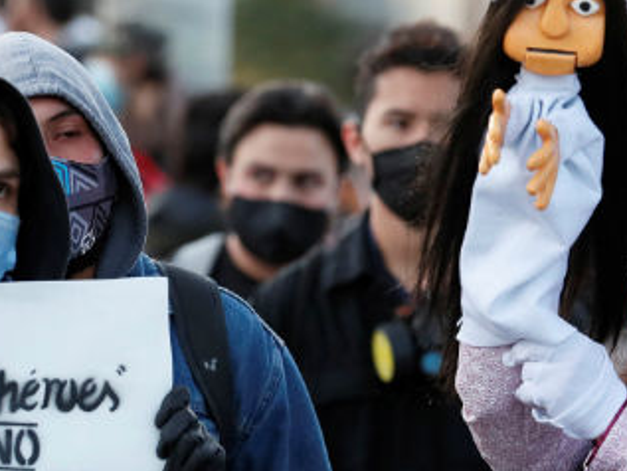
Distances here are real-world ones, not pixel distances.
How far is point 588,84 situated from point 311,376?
148 centimetres

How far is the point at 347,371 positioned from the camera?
4378mm

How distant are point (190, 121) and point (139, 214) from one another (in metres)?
3.52

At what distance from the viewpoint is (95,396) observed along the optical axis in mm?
2912

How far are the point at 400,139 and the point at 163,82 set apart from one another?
15.1ft

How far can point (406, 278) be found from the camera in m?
4.52

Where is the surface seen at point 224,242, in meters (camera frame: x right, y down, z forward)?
(-0.23, 0.02, 5.46)

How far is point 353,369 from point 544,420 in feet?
4.71

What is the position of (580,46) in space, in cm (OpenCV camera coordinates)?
(37, -26, 293)

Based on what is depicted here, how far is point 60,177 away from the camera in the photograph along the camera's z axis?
3.16m

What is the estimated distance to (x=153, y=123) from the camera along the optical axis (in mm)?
8940

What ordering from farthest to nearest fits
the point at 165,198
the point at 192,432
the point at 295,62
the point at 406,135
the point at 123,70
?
the point at 295,62, the point at 123,70, the point at 165,198, the point at 406,135, the point at 192,432

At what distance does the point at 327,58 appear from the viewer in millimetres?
54979

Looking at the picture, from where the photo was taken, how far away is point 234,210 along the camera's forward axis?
17.4 feet

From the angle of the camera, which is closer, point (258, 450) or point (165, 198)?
point (258, 450)

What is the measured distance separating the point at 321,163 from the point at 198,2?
5146mm

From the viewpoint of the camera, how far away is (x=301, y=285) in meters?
4.55

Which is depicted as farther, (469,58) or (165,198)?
(165,198)

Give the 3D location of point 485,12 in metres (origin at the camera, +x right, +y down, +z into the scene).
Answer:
(0.25, -0.32, 3.05)

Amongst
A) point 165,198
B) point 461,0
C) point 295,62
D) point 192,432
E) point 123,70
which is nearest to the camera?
point 192,432

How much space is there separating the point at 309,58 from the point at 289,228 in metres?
50.4

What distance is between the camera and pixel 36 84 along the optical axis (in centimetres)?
319

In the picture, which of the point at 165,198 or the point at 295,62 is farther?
the point at 295,62
